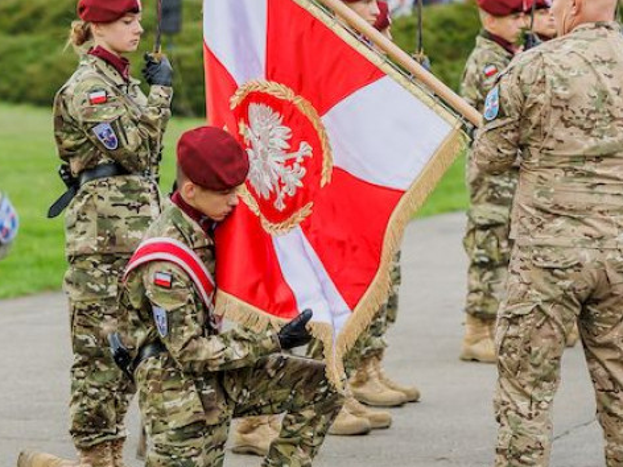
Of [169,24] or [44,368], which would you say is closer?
[44,368]

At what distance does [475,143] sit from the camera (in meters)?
6.38

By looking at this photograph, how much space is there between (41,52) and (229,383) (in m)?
33.7

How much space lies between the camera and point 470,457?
8.09m

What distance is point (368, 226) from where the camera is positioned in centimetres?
690

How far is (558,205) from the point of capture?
20.2 feet

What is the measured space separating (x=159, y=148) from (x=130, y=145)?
6.7 inches

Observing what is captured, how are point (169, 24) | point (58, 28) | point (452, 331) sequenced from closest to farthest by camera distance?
point (452, 331) < point (169, 24) < point (58, 28)

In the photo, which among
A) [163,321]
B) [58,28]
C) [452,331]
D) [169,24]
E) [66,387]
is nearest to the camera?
[163,321]

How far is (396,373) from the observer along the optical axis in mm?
10292

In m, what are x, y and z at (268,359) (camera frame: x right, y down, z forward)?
(-0.16, 0.46, 6.49)

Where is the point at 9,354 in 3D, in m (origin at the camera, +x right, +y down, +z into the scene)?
(-1.90, 0.76, 11.08)

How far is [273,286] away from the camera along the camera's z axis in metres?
6.63

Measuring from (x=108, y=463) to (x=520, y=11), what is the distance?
4.33 m

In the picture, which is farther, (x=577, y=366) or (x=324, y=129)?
(x=577, y=366)

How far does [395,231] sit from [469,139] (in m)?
0.80

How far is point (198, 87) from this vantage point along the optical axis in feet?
109

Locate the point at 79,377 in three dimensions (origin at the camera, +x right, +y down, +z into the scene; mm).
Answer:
(-960, 599, 7292)

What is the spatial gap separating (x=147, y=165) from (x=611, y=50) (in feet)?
7.07

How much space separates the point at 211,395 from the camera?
21.0 feet

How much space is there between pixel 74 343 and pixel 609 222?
93.1 inches

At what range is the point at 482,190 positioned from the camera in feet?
35.0

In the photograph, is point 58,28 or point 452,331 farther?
point 58,28
